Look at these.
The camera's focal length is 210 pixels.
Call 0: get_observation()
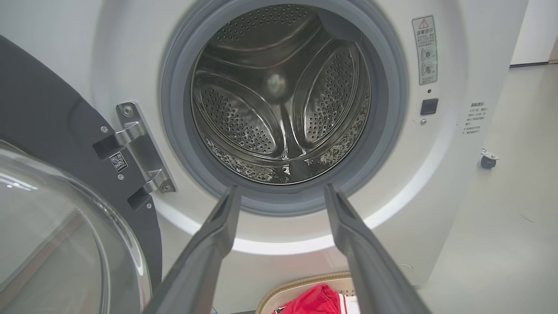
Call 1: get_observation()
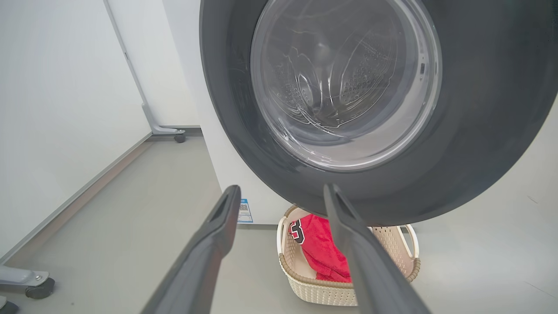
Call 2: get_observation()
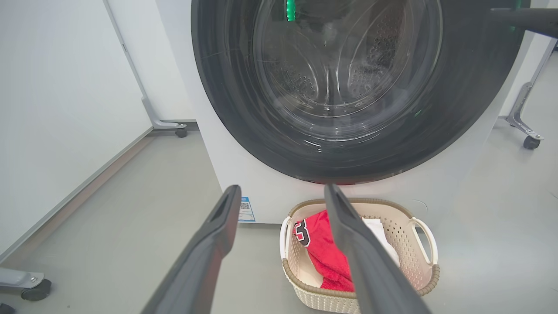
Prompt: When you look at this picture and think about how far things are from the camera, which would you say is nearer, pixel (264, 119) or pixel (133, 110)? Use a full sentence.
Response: Between pixel (264, 119) and pixel (133, 110), the lens is nearest to pixel (264, 119).

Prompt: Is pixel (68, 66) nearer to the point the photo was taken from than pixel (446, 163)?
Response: Nope.

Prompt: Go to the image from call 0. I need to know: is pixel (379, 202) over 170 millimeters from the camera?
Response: Yep.

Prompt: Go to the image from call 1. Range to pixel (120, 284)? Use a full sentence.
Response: The camera is separated from pixel (120, 284) by 465 millimeters.

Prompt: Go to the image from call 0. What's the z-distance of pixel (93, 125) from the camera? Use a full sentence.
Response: The estimated depth of pixel (93, 125) from the camera is 201 millimeters.

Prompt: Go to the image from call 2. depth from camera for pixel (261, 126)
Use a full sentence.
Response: The estimated depth of pixel (261, 126) from the camera is 425 millimeters.

